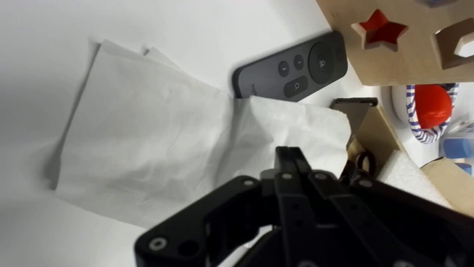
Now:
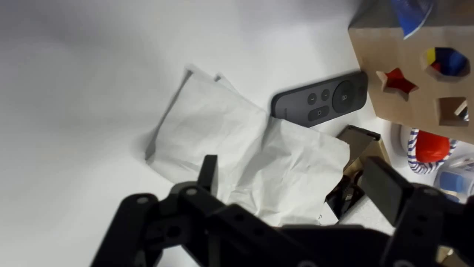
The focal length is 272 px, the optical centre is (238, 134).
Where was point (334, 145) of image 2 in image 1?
[327, 118]
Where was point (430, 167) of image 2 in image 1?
[435, 133]
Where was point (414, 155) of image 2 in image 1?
[416, 121]
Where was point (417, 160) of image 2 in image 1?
[420, 127]
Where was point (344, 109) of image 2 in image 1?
[325, 78]
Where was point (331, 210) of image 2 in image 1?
hidden
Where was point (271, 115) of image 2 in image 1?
[236, 97]
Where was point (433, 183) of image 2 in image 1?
[438, 153]
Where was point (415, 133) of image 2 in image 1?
[412, 94]
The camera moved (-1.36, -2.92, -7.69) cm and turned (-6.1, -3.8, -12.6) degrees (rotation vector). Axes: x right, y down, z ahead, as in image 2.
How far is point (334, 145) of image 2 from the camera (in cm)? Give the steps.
Match in image 1: (327, 118)
Lens distortion: small
With the camera's turn undone = (327, 118) rotated by (6.1, 3.8, 12.6) degrees = (353, 111)
Parallax in y = 111 - 145 = -34 px
Pixels from centre = 111 - 134 = -23 px
Depth = (focal length · move down - pixels from centre · move ahead) / parallax = (272 · (-2.92) - (-23) · (-7.69)) / (-34) = (-794.24 - 176.87) / (-34) = -971.11 / (-34) = 28.6 cm
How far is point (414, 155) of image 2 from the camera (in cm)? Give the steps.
Match in image 1: (416, 121)
Lens distortion: small
With the camera's turn undone = (416, 121) rotated by (6.1, 3.8, 12.6) degrees = (445, 134)
Parallax in x = 445 - 414 = 31 px
Pixels from centre = 445 - 238 = 207 px
Depth = (focal length · move right - pixels from centre · move ahead) / parallax = (272 · (-1.36) - 207 · (-7.69)) / 31 = (-369.92 - (-1591.83)) / 31 = 1221.91 / 31 = 39.4 cm
